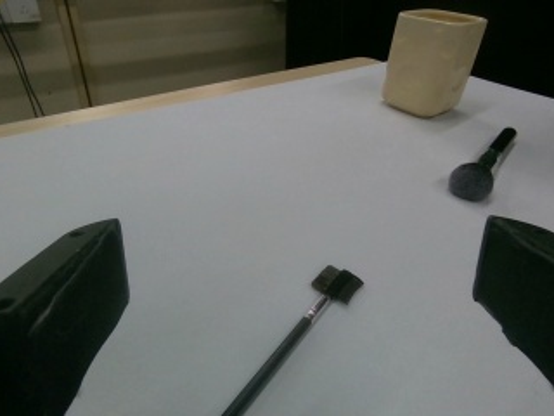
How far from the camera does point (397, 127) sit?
17.46 inches

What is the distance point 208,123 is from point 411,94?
247 millimetres

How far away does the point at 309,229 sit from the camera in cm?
28.2

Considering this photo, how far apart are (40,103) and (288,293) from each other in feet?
4.743

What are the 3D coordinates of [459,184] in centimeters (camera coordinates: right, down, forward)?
(15.5, -2.0, 32.5)

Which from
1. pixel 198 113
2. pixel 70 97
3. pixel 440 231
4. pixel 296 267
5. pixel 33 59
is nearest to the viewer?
pixel 296 267

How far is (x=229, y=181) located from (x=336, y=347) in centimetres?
17.6

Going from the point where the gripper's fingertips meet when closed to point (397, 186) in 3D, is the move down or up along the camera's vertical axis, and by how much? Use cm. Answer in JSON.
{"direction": "up", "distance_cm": 2.7}

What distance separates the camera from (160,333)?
0.201 metres

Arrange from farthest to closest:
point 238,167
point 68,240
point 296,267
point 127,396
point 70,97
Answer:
point 70,97 > point 238,167 > point 296,267 > point 127,396 > point 68,240

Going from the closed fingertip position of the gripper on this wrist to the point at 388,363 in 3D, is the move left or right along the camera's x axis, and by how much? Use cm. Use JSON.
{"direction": "right", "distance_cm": 5.3}

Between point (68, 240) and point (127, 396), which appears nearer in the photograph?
point (68, 240)

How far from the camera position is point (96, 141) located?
37.5 cm

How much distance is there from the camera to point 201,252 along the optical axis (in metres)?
0.254

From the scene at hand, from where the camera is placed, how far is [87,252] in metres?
0.075

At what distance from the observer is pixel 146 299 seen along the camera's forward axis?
22.0cm

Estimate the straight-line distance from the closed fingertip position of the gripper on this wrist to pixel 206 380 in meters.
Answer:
0.111

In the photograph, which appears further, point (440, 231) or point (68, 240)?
point (440, 231)

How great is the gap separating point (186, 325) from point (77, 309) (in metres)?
0.146

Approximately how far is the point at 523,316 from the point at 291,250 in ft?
0.612

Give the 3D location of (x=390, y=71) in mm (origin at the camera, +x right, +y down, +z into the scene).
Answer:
(140, -168, 469)

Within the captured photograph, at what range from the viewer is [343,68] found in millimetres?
698

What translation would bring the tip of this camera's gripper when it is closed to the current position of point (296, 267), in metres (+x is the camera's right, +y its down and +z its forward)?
(0.007, 0.032, 0.135)

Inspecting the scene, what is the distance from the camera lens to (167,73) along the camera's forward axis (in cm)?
160.6

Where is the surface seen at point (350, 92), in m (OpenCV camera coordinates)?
(0.103, -0.163, 0.535)

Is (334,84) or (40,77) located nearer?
(334,84)

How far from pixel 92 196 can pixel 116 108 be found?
24.8cm
